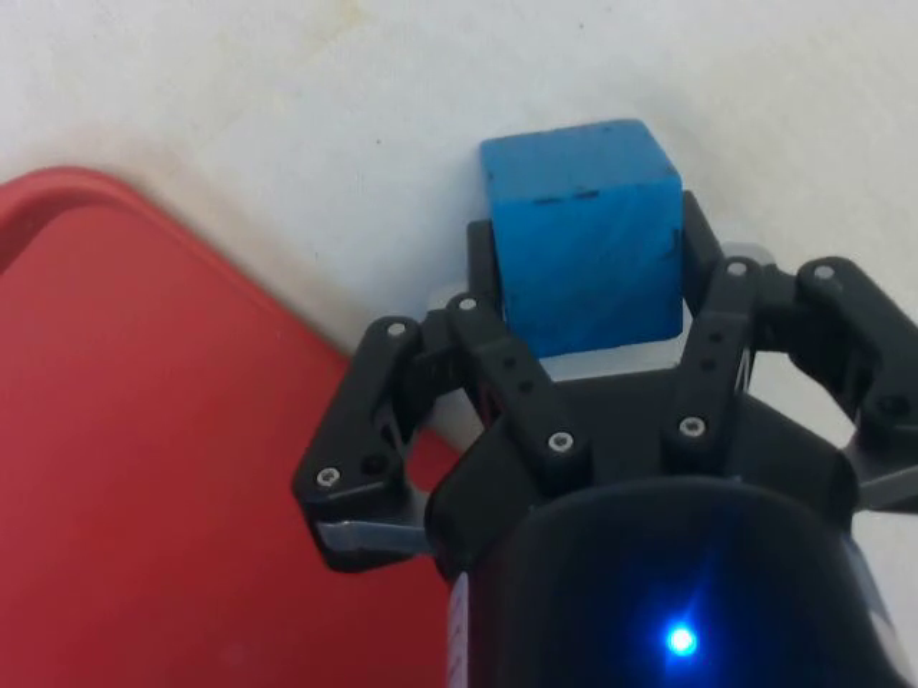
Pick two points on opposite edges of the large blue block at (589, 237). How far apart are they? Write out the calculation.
Real size ≈ 4.4 cm
Endpoints: (497, 251), (680, 224)
Apparent size = √((680 - 497)² + (251 - 224)²) = 185 px
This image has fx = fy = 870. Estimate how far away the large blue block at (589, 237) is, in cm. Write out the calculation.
Distance = focal length · real size / apparent size = 870 · 4.4 / 185 = 20.7 cm
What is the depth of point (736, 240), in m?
0.29
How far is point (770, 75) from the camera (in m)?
0.27
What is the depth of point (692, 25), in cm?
25.4
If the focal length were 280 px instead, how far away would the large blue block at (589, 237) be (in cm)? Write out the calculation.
Distance = focal length · real size / apparent size = 280 · 4.4 / 185 = 6.7 cm
